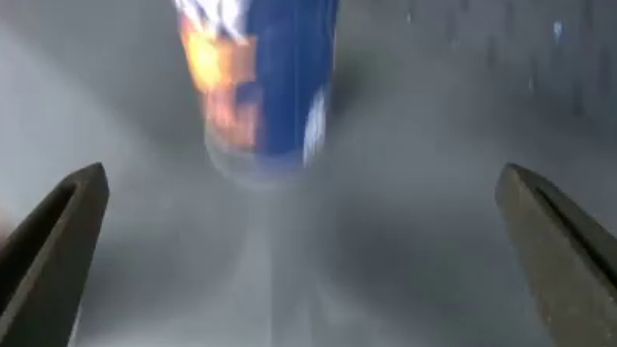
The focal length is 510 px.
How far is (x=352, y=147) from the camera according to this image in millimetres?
267

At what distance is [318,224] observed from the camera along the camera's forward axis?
248 mm

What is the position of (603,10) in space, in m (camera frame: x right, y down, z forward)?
(0.131, -0.073, 0.241)

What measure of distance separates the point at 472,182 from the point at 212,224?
0.133 meters

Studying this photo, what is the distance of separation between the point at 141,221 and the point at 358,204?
0.108 m

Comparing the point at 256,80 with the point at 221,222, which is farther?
the point at 221,222

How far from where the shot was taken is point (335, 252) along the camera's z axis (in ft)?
0.794

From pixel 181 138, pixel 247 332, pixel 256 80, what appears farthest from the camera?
pixel 181 138

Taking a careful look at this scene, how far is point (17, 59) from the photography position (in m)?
0.282

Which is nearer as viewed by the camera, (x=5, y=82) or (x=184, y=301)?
(x=184, y=301)

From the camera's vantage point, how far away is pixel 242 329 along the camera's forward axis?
22.3cm

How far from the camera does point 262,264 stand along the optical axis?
0.777 ft

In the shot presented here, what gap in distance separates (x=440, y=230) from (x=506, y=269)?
0.113 feet

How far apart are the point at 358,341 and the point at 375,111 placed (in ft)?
0.396

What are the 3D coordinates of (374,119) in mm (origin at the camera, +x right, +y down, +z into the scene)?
(34, -28, 275)

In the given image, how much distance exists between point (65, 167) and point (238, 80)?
12.5 cm

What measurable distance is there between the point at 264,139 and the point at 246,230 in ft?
0.159

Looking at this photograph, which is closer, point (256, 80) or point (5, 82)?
point (256, 80)

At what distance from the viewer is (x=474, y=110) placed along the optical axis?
0.923ft

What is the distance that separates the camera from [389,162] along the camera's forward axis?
0.264 meters

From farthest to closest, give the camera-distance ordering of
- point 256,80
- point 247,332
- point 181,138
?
1. point 181,138
2. point 247,332
3. point 256,80

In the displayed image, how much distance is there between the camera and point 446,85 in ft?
0.941

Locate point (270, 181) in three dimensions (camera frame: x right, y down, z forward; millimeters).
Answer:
(-20, 4, 256)
